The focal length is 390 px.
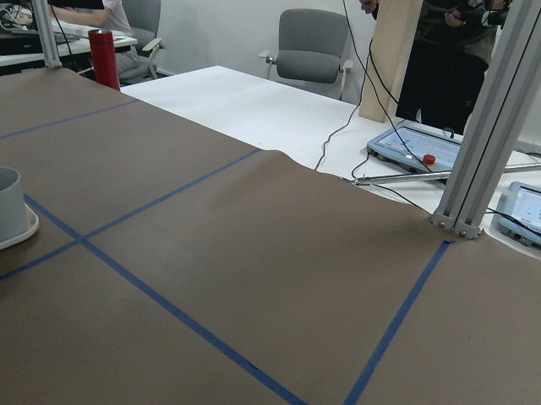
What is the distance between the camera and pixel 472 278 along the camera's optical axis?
52.3 cm

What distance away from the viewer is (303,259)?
0.53 meters

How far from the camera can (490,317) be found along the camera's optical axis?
1.532 ft

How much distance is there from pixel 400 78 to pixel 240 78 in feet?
2.13

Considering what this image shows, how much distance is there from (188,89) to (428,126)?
826 mm

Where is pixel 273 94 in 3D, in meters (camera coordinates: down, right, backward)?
(-0.388, 0.007, -1.423)

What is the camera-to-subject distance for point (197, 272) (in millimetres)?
501

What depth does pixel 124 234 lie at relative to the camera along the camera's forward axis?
556mm

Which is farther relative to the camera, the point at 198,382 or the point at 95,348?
the point at 95,348

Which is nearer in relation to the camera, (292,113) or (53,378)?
(53,378)

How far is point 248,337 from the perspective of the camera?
0.42 metres

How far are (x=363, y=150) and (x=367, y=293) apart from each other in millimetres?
661

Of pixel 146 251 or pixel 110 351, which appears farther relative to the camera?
pixel 146 251

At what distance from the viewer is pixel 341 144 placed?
1.11 meters

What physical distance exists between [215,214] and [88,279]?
20.4 cm

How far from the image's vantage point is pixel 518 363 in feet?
1.36

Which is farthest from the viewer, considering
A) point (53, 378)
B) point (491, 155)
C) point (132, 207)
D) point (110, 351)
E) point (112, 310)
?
point (132, 207)

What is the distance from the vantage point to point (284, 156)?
30.68 inches

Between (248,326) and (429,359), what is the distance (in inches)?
7.76

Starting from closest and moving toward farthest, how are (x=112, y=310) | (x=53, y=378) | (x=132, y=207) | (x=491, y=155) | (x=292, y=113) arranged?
(x=53, y=378) < (x=112, y=310) < (x=491, y=155) < (x=132, y=207) < (x=292, y=113)

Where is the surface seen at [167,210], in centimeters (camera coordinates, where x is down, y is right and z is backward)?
(1.5, -16.2, -61.0)

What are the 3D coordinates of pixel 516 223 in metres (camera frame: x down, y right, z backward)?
(0.043, 0.483, -0.768)

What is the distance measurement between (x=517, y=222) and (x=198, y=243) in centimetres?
62.8
